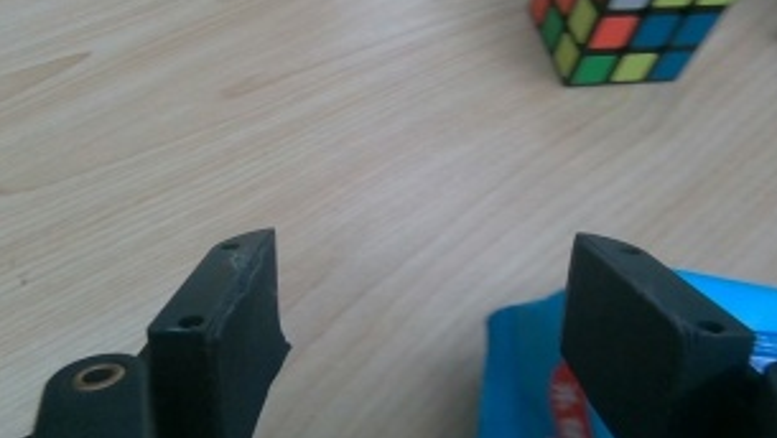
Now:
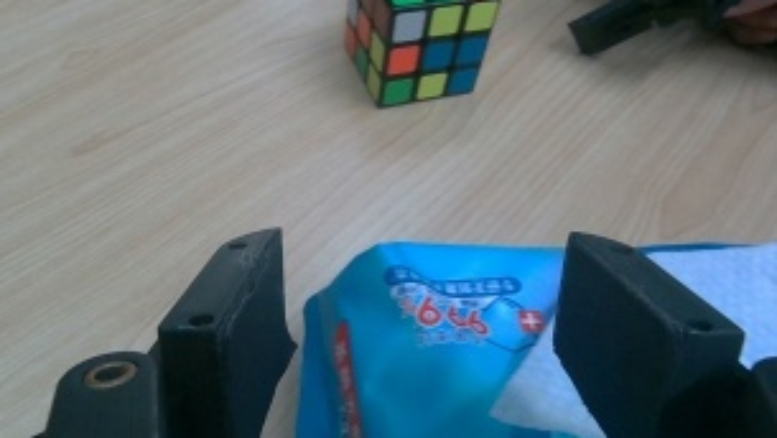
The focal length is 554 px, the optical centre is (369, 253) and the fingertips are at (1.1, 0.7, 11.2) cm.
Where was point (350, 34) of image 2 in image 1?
out of view
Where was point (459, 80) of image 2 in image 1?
[667, 63]
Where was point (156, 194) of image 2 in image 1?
[311, 153]
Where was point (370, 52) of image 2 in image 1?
[570, 18]
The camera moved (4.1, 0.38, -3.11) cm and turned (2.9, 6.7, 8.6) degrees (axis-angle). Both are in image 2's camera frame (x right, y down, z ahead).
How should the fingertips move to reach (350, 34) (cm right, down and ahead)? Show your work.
In image 1: out of view, so can't triangulate
Depth ≈ 29.4 cm
Right of the camera = (x − centre x) × depth ÷ focal length = (350 − 369) × 29.4 ÷ 554 = -1.0 cm
Down from the camera = (y − centre y) × depth ÷ focal length = (34 − 253) × 29.4 ÷ 554 = -11.6 cm
From the fingertips = (right, down, depth) − fingertips = (-1.0, -11.6, 29.4) − (1.1, 0.7, 11.2) = (-2.1, -12.3, 18.2) cm
Between the fingers? no
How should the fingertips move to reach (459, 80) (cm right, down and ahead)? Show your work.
In image 1: (667, 63)
Lens distortion: small
Corrected for the turn = (667, 63) rotated by (-2.9, -6.7, -8.6) degrees = (557, 68)
Shift in x = 557 − 459 = 98 px
Pixels from centre = 557 − 369 = 188 px
Depth = (focal length × move right − pixels from centre × move ahead) ÷ shift = (554 × 4.1 − 188 × (-3.11)) ÷ 98 = (2271.4 − (-584.68)) ÷ 98 = 2856.08 ÷ 98 = 29.1 cm
Right of the camera = (x − centre x) × depth ÷ focal length = (459 − 369) × 29.1 ÷ 554 = 4.7 cm
Down from the camera = (y − centre y) × depth ÷ focal length = (80 − 253) × 29.1 ÷ 554 = -9.1 cm
From the fingertips = (right, down, depth) − fingertips = (4.7, -9.1, 29.1) − (1.1, 0.7, 11.2) = (3.6, -9.8, 17.9) cm
Between the fingers? no
